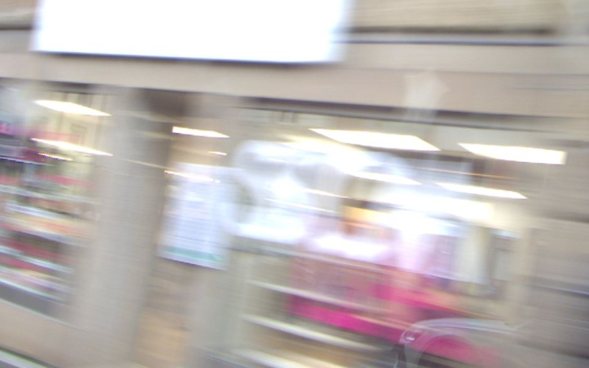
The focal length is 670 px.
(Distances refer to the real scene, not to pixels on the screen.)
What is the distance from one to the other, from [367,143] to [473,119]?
2.21 metres

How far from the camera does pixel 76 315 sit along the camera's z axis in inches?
219

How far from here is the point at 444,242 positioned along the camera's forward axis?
3.88m

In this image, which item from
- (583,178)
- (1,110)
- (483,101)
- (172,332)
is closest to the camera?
(583,178)

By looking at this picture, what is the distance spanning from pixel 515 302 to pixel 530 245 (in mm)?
314

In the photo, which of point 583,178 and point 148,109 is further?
point 148,109

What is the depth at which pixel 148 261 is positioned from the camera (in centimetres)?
596

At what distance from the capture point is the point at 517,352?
137 inches

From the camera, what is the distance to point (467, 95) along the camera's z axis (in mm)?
3900

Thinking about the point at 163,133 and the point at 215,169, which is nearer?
the point at 215,169

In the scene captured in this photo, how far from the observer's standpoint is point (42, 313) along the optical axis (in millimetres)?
5914

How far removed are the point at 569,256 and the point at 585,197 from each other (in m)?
0.31

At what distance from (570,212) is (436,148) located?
2.15 m

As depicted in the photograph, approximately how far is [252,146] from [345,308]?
56.9 inches

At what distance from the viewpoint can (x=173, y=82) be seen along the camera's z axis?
532 cm

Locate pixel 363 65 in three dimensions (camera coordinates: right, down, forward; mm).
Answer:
(457, -736, 4384)

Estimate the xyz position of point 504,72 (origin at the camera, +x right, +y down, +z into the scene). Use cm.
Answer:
(122, -62, 384)

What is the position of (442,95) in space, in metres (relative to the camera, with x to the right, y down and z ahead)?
(0.89, -0.50, 3.96)

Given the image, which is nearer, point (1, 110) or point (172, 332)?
point (1, 110)

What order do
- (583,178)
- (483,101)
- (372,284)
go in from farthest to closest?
(372,284)
(483,101)
(583,178)

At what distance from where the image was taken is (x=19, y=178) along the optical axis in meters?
7.00

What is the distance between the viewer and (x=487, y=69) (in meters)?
3.90

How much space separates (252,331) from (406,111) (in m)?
2.19
